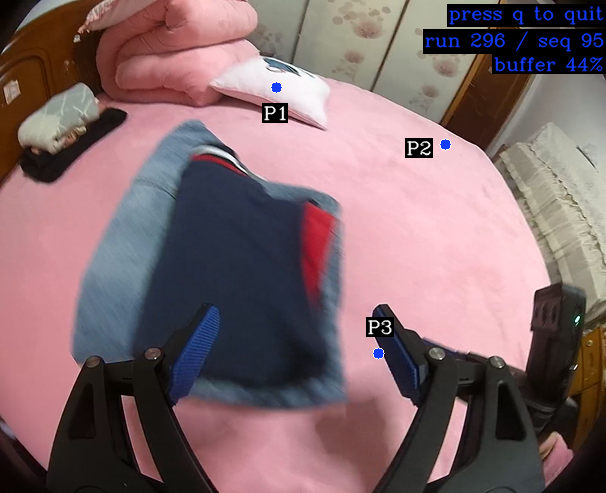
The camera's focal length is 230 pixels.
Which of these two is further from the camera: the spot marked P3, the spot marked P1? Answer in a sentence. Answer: The spot marked P1 lies farther out.
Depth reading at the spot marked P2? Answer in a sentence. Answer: It's 1.165 m away.
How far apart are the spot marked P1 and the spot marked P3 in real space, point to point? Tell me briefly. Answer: ~0.916 m
